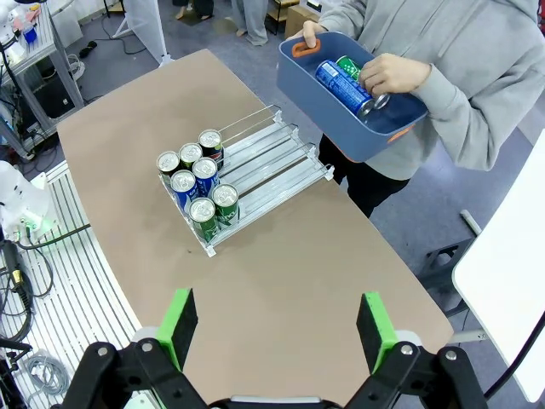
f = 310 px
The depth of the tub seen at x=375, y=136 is fifty-one centimetres.
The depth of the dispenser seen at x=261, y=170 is seventy-eight centimetres.
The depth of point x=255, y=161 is seventy-nine centimetres.
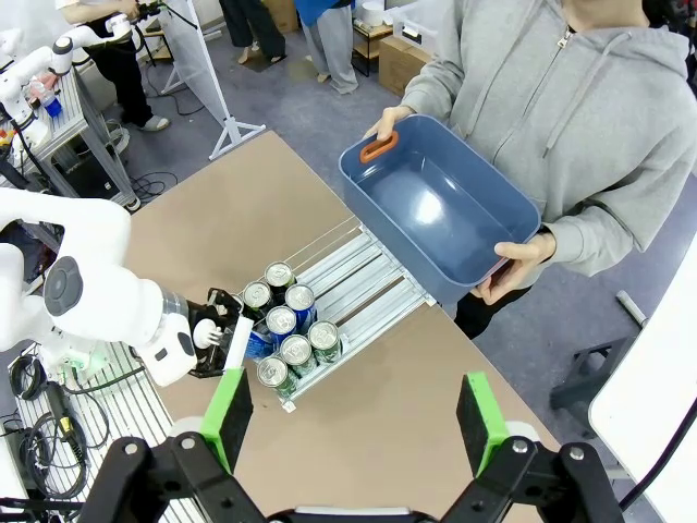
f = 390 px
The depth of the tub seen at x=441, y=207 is sixty-eight centimetres.
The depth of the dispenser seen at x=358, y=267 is eighty-five centimetres.
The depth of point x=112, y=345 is ninety-three centimetres.
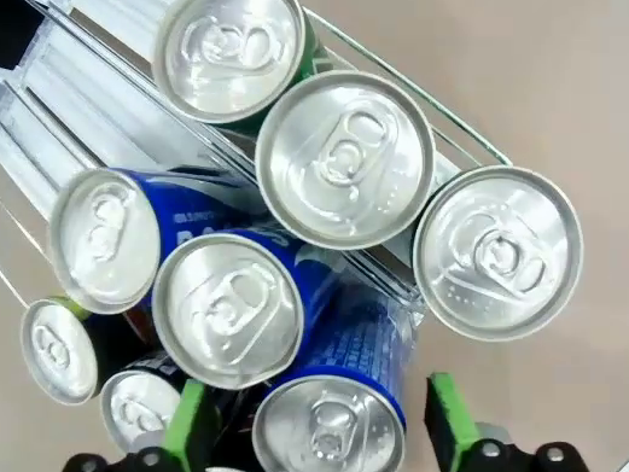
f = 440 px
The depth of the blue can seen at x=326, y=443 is thirteen centimetres.
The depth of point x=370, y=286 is twenty-five centimetres.
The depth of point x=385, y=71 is twenty-five centimetres.
